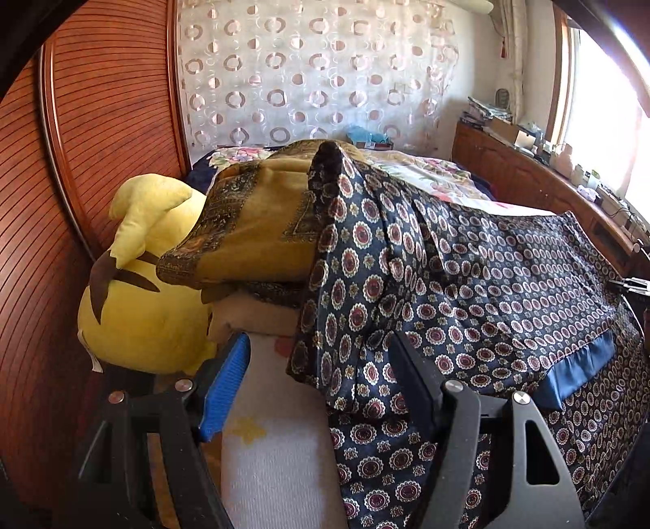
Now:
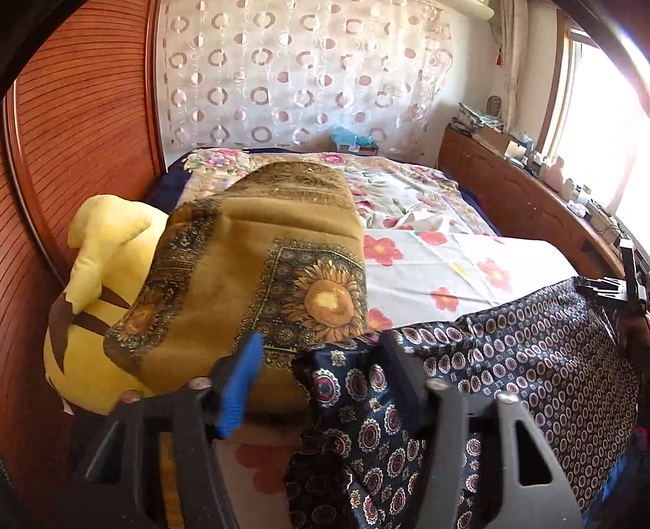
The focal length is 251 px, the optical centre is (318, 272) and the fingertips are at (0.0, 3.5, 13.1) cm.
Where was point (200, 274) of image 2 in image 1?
[249, 205]
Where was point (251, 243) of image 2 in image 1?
[289, 184]
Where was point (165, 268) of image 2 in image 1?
[218, 206]
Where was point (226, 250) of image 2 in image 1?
[269, 190]
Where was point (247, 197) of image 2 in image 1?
[283, 159]
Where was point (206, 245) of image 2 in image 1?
[253, 189]
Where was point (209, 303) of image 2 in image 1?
[257, 221]
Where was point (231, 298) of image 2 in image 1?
[275, 216]
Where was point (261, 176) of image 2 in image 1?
[291, 150]
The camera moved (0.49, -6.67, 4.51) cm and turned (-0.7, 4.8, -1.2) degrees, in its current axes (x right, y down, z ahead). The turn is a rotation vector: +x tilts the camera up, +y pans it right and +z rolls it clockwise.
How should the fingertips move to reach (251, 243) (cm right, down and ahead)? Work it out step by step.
Same point in image 1: (289, 184)
Lens distortion: too large to triangulate
Depth ≈ 18.0 cm
Right of the camera ≈ -5.0 cm
Down from the camera ≈ -2.1 cm
From the fingertips = (right, down, depth) − fingertips = (-5.0, -2.1, 18.0) − (0.0, 3.5, 13.1) = (-5.0, -5.6, 4.9) cm
Between the fingers? no
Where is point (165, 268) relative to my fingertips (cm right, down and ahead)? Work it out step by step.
Same point in image 1: (218, 206)
Lens distortion: too large to triangulate
Depth ≈ 17.5 cm
Right of the camera ≈ -12.4 cm
Down from the camera ≈ -0.4 cm
From the fingertips = (right, down, depth) − fingertips = (-12.4, -0.4, 17.5) − (0.0, 3.5, 13.1) = (-12.4, -3.9, 4.4) cm
Between the fingers? no
